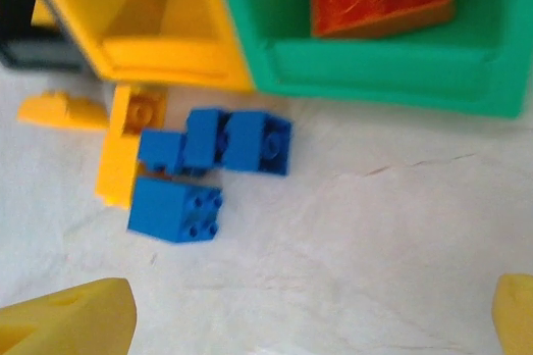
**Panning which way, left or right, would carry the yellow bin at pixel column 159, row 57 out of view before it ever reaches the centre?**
Right.

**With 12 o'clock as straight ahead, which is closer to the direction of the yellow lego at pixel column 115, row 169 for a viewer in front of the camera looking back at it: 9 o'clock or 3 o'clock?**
3 o'clock.

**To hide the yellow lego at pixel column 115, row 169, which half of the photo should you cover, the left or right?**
Left.

